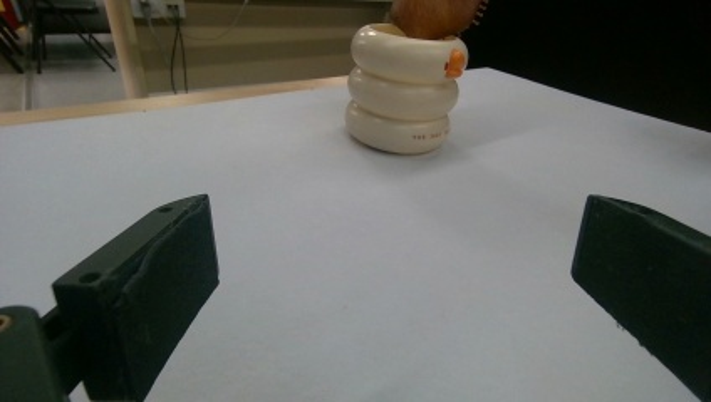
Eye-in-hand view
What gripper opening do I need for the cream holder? I'd put it at 9.5 centimetres.
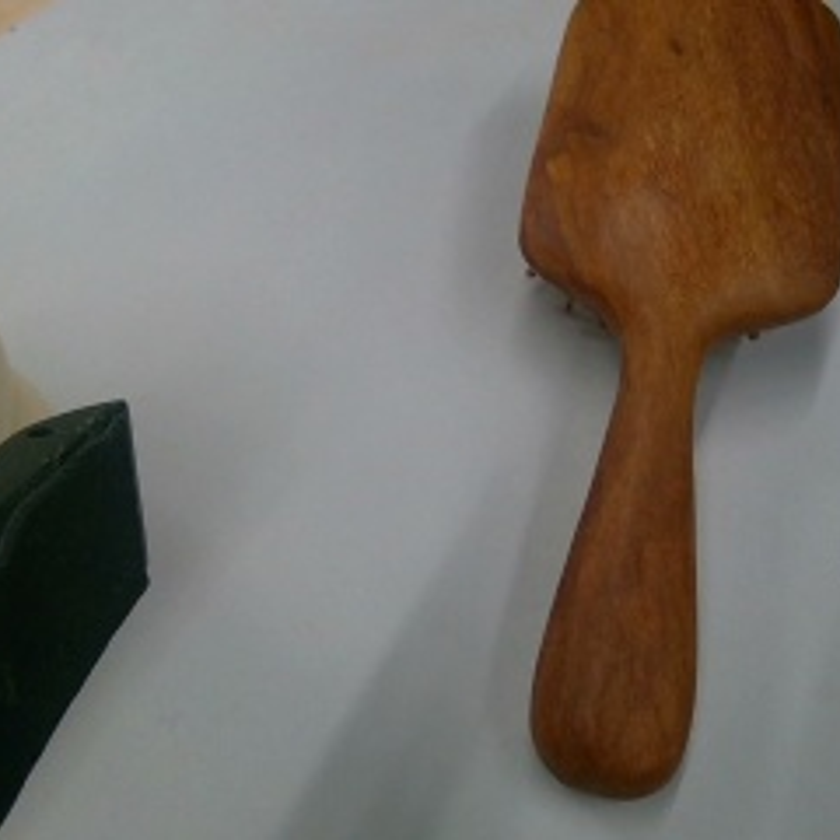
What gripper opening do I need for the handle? I'd put it at 2.6 centimetres.
